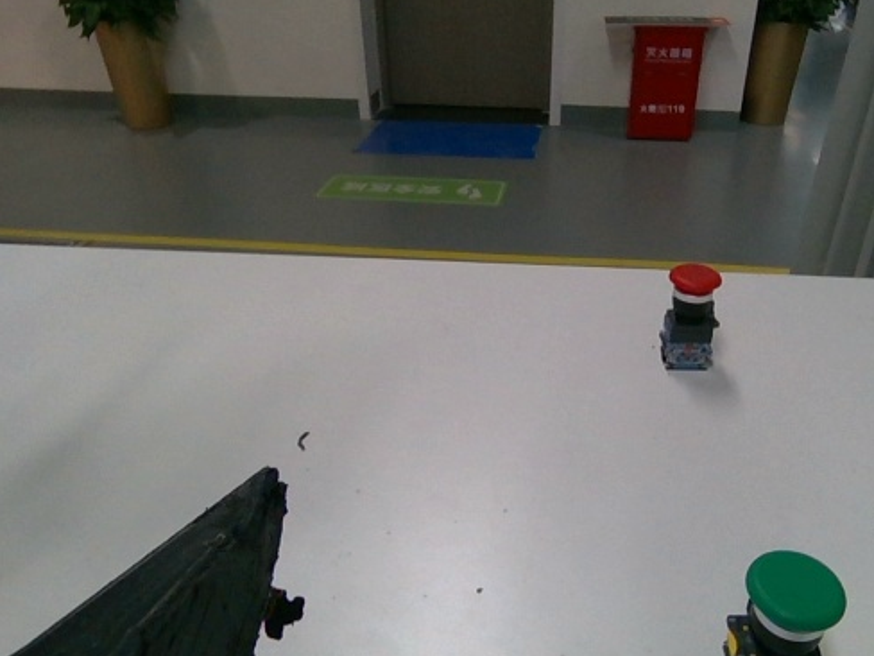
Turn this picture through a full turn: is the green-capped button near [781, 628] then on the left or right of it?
right
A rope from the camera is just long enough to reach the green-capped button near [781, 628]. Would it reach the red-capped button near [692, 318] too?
no
